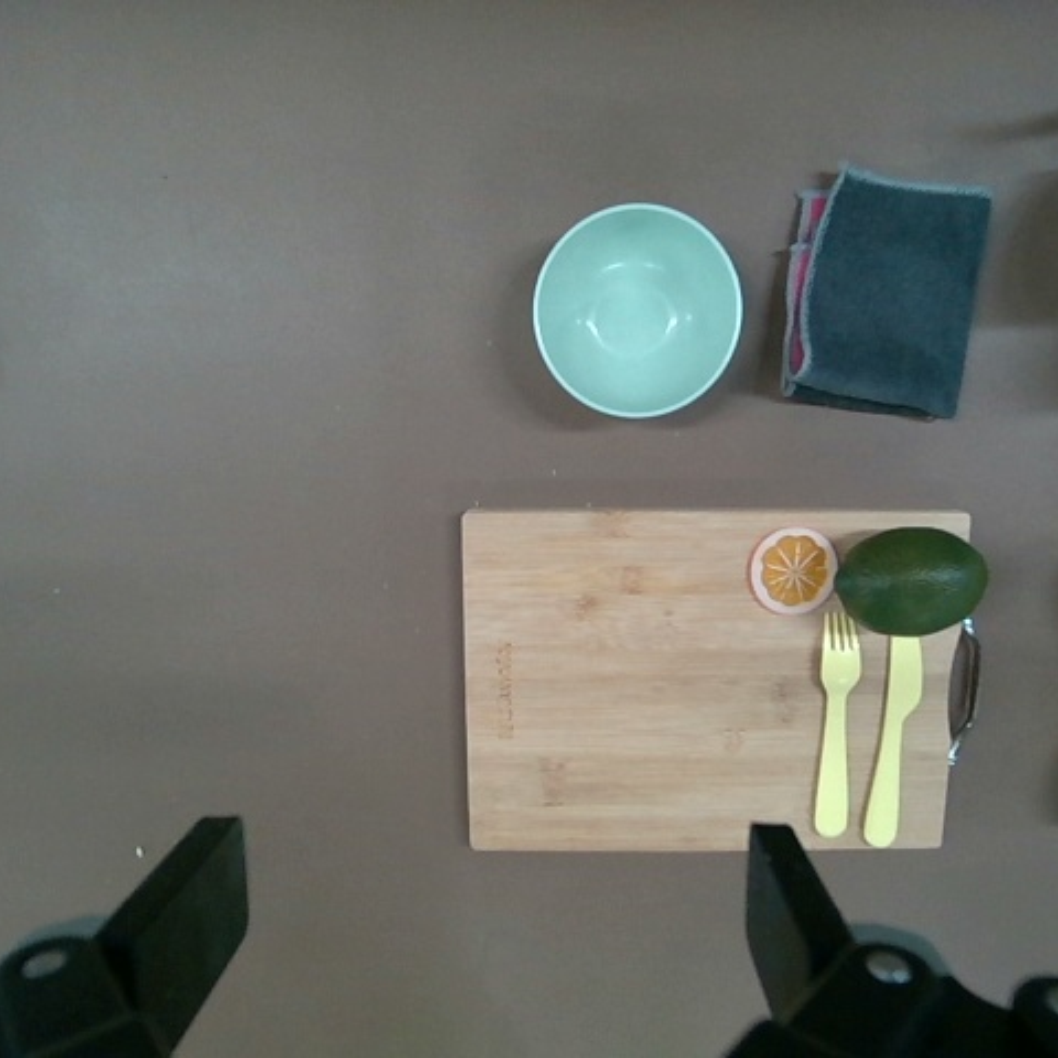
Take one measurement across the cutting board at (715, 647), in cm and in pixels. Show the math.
Real size ≈ 23.9 cm
Edge pixels: (715, 512), (715, 849)
Size in the image = 849 - 512 = 337 px
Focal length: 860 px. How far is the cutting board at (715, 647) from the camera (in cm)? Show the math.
Depth = focal length * real size / size in the image = 860 * 23.9 / 337 = 61.0 cm
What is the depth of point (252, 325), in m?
0.549
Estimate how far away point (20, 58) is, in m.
0.523
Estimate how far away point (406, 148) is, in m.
0.530
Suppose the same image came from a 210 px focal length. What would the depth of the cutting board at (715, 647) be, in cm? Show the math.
Depth = focal length * real size / size in the image = 210 * 23.9 / 337 = 14.9 cm
